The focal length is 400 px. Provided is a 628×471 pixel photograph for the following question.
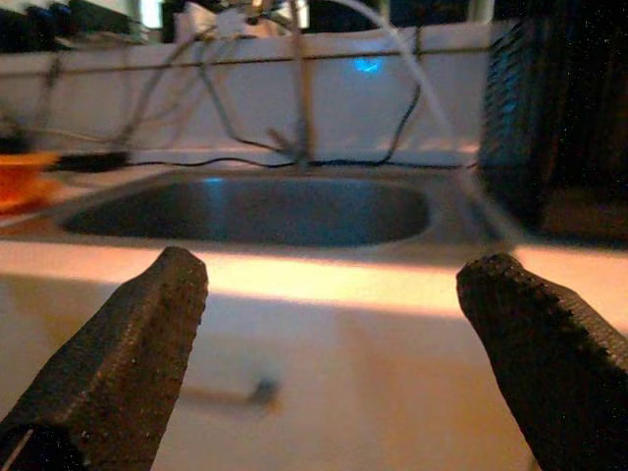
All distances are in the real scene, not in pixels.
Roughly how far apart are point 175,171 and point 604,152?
652mm

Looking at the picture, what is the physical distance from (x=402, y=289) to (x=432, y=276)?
3.1cm

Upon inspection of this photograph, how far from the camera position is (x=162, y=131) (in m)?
0.80

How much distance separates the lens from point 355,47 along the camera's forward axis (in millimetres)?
648

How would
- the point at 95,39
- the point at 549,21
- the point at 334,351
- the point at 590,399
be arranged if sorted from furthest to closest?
the point at 95,39 > the point at 549,21 > the point at 334,351 > the point at 590,399

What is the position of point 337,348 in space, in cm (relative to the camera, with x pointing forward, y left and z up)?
(26.3, -1.6, -7.8)

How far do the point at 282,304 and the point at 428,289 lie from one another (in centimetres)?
9.2

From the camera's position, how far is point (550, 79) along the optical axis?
0.32m

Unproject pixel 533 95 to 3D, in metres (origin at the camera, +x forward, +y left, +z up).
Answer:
(0.347, -0.193, 0.119)

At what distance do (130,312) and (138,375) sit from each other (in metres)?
0.01

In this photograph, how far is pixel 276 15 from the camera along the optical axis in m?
0.66

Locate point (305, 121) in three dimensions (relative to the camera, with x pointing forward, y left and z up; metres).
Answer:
(0.716, 0.013, 0.198)

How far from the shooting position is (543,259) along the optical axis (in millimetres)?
288

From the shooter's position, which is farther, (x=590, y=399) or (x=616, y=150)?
(x=616, y=150)

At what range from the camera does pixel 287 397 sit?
11.46 inches

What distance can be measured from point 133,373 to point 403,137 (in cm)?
68.3

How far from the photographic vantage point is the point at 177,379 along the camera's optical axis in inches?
3.19

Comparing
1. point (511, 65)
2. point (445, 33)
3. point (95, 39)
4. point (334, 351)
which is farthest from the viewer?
point (95, 39)

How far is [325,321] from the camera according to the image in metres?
0.25

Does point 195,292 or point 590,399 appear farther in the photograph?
point 195,292

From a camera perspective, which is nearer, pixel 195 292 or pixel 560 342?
pixel 560 342

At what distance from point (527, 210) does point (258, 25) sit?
0.56 m

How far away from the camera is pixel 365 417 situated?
28.5cm
